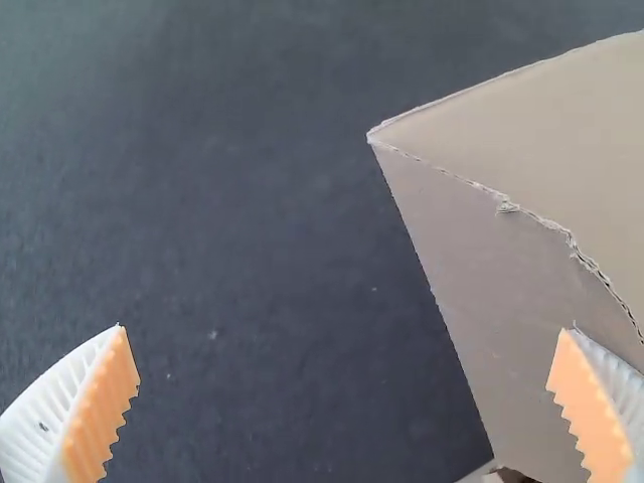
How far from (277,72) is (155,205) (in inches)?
5.55

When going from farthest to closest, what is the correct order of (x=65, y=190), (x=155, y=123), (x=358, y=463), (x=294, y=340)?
(x=155, y=123) > (x=65, y=190) > (x=294, y=340) > (x=358, y=463)

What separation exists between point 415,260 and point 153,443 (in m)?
0.186

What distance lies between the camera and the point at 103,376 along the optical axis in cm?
10.5

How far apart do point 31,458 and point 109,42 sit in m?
0.458

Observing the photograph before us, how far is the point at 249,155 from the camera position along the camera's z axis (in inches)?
14.38

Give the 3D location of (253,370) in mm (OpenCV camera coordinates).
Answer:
(-51, 65, 295)

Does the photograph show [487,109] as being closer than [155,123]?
Yes

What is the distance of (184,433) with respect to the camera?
0.909ft

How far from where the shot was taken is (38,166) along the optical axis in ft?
1.214

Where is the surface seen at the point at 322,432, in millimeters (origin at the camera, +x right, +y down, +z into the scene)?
(-13, 95, 278)

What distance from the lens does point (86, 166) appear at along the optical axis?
1.203ft

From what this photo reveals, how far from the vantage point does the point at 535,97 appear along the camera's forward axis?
0.562 feet

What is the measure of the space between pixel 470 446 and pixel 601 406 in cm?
19.0

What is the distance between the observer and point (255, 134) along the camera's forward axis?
0.374m

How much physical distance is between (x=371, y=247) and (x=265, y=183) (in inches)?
3.24

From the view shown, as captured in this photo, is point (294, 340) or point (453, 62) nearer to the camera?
point (294, 340)

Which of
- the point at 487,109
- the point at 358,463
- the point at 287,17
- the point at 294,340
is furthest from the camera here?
the point at 287,17

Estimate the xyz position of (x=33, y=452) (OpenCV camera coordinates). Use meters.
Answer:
(-0.058, 0.037, 0.080)

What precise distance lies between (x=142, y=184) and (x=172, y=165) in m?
0.025

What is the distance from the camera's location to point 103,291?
318 mm

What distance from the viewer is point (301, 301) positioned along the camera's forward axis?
314mm

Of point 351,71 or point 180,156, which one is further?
point 351,71
